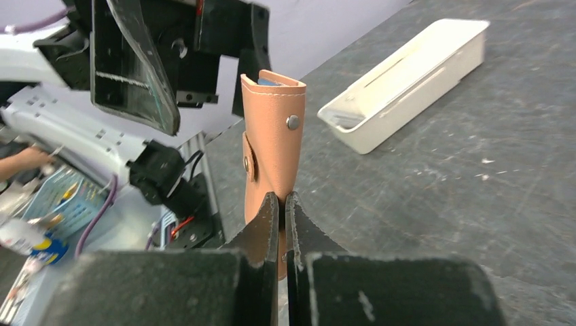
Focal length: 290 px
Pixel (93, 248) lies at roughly 0.658 m from the camera.
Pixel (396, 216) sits 0.355 m from the camera.
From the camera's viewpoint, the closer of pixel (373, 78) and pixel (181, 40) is pixel (181, 40).
